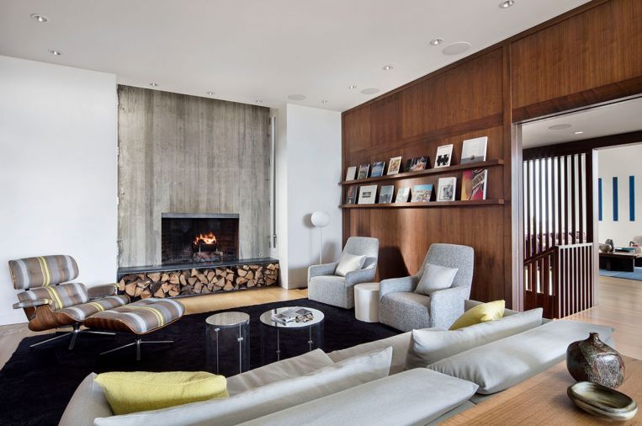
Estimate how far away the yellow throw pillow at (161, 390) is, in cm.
100.1
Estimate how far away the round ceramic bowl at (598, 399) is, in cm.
97.6
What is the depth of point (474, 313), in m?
1.803
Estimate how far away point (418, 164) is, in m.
4.617
